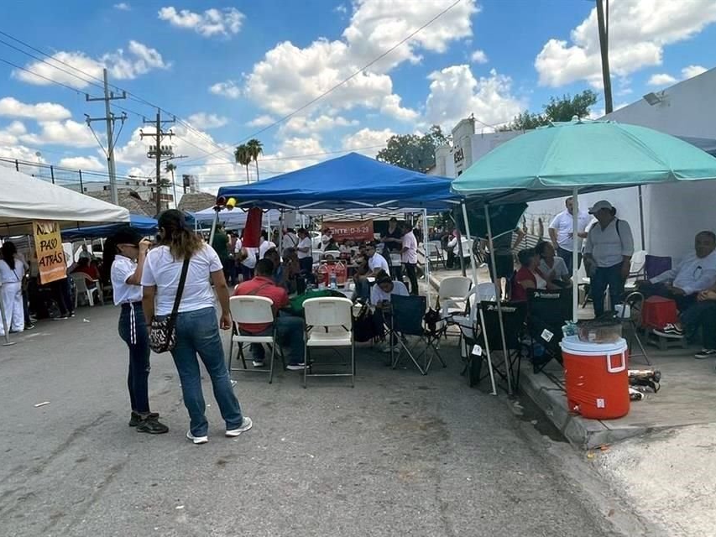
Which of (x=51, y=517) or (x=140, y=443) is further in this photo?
(x=140, y=443)

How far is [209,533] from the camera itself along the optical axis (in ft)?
10.6

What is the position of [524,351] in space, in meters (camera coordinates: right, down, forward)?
(1.80, 0.90, 6.34)

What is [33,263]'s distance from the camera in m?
13.3

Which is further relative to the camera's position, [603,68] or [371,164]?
[603,68]

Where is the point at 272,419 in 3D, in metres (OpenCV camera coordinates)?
(-0.77, 1.35, 5.18)

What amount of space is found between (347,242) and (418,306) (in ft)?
57.7

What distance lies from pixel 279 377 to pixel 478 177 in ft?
10.8

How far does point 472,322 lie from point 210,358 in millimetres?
3124

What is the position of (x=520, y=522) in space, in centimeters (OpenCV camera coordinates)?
(91, 142, 327)

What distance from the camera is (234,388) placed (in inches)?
246

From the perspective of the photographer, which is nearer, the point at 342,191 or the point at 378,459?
the point at 378,459

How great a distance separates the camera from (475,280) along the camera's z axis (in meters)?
6.36

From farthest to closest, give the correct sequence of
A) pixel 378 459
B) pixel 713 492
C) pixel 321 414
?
pixel 321 414 → pixel 378 459 → pixel 713 492

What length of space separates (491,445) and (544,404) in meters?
1.08

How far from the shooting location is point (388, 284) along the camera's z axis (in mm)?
7412

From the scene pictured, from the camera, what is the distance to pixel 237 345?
27.1 ft

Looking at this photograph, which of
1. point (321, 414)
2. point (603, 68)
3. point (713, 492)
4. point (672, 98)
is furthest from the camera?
point (603, 68)

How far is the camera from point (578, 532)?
3.15 metres

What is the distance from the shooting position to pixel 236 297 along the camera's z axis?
6426 mm

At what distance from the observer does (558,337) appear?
577 centimetres

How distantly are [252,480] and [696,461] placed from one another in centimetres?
285

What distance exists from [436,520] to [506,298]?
486 centimetres
